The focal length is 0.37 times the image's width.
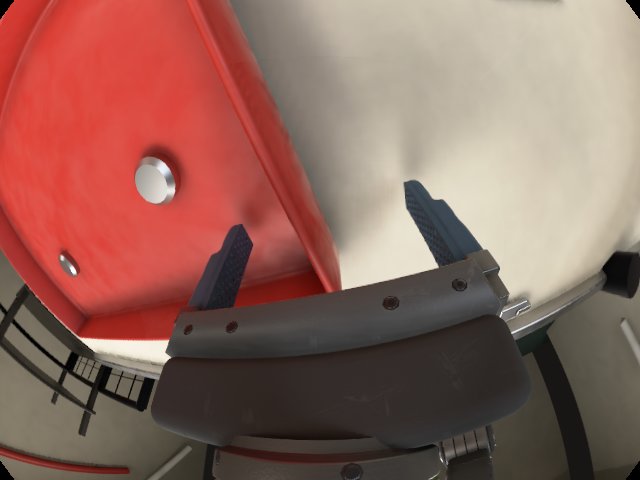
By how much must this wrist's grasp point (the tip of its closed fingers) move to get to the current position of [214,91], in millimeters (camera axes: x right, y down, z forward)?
(-65, -73, -42)

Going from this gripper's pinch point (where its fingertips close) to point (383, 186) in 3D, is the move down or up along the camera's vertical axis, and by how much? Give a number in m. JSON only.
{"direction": "up", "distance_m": 0.021}

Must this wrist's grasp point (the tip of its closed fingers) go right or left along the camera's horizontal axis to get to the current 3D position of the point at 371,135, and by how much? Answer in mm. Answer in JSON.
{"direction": "right", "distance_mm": 31}

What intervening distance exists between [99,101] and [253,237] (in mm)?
176

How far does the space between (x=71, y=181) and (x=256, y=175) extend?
21.0 centimetres

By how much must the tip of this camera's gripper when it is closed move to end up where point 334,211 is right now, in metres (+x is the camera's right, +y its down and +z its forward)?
(0.009, -0.004, 0.019)

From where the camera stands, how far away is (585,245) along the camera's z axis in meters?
0.196

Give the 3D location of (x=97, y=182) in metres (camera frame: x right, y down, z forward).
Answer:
(-0.203, -0.052, 0.140)

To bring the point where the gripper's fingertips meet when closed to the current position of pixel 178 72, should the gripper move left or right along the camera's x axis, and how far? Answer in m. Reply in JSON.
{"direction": "left", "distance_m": 0.090}

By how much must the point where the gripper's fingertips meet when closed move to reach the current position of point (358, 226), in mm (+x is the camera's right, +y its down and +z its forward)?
(28, 6, 27)

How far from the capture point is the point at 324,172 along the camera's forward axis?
15.3cm

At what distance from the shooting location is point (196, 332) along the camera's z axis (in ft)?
0.233

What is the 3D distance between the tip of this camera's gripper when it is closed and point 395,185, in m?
0.057

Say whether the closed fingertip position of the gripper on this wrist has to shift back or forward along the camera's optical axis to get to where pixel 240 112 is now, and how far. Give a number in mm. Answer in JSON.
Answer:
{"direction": "back", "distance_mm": 78}

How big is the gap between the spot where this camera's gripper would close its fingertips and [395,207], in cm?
5.8

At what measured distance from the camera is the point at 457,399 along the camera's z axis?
3.5cm

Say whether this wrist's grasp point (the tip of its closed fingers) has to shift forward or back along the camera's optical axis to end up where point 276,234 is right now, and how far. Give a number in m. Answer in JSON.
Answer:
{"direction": "forward", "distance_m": 0.024}

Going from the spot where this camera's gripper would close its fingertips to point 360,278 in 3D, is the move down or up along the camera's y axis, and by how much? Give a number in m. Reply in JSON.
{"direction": "down", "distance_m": 0.053}

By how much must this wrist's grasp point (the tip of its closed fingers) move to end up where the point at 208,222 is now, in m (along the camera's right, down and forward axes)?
(-0.090, 0.003, 0.016)

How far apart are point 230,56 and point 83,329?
554 millimetres
